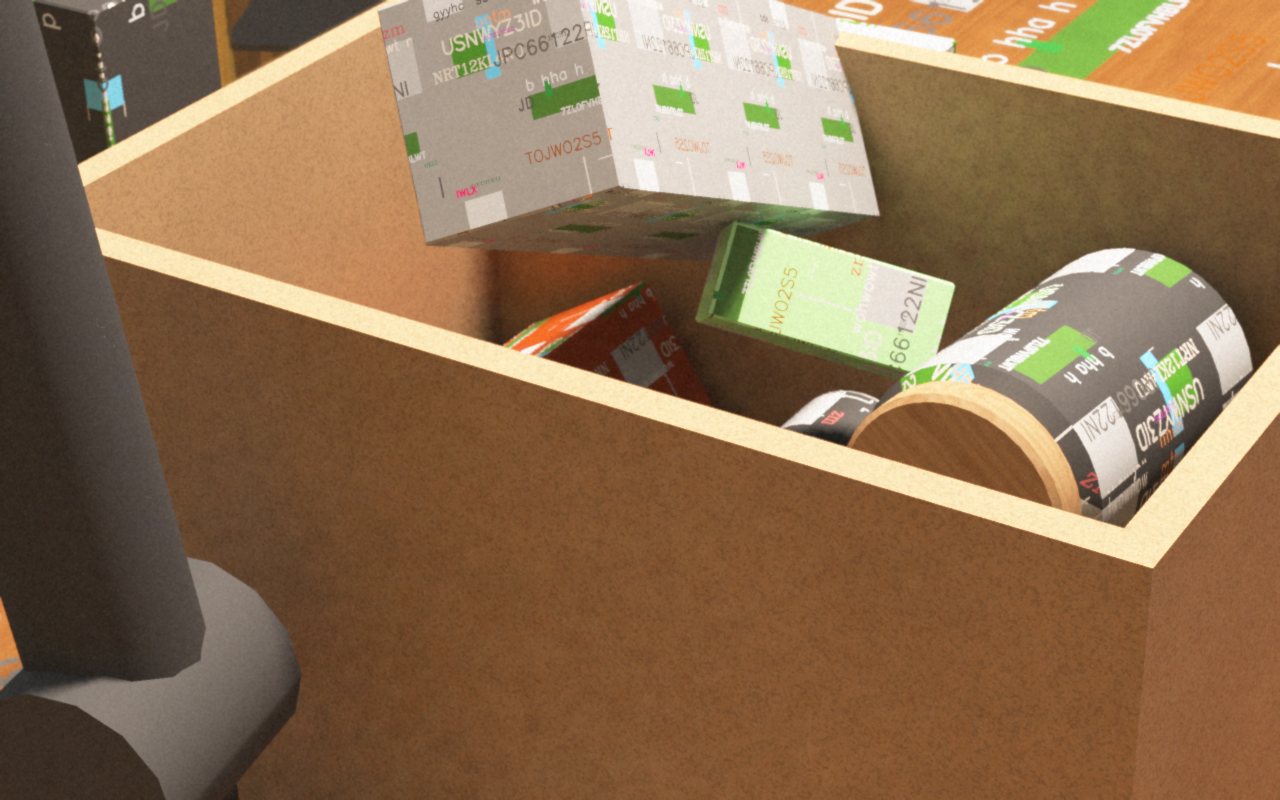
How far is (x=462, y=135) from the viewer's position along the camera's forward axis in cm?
73.7

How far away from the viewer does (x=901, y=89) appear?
0.883 meters

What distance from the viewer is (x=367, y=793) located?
31.77 inches

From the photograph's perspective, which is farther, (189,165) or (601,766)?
(189,165)

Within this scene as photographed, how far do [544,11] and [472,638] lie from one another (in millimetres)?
181

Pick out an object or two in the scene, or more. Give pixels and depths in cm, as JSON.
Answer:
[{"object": "box", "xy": [823, 301], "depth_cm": 81.4}]

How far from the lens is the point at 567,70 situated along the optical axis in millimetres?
721

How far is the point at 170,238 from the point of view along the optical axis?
2.774ft

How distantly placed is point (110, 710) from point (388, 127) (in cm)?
31.0

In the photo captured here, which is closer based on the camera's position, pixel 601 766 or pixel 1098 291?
pixel 601 766

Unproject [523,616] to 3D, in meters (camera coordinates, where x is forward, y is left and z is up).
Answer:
(0.732, 0.033, -0.061)

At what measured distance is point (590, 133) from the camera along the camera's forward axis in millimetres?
718

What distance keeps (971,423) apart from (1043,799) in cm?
12.7

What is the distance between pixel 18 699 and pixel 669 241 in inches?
10.55

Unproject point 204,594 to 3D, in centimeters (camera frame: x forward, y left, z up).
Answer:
(73.1, 12.3, -5.5)

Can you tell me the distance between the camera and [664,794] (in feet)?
2.404

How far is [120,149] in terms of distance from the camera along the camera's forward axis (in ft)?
2.714

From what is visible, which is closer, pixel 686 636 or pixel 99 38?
pixel 686 636
